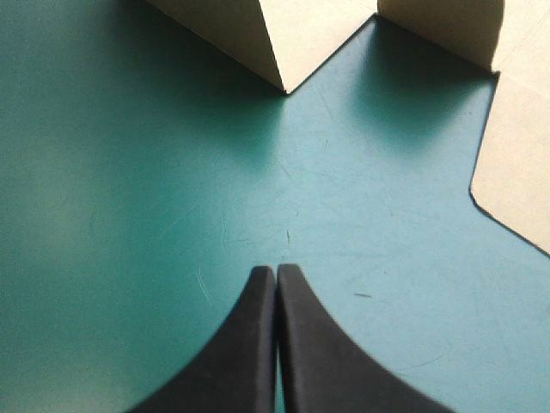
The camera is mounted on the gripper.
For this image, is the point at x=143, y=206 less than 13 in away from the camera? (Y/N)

Y

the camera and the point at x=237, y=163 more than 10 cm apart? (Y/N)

Y

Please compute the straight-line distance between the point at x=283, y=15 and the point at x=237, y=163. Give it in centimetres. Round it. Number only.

9

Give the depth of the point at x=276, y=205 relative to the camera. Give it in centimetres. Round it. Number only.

25

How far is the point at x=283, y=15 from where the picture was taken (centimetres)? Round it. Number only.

24

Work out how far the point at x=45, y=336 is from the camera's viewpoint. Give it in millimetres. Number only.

213

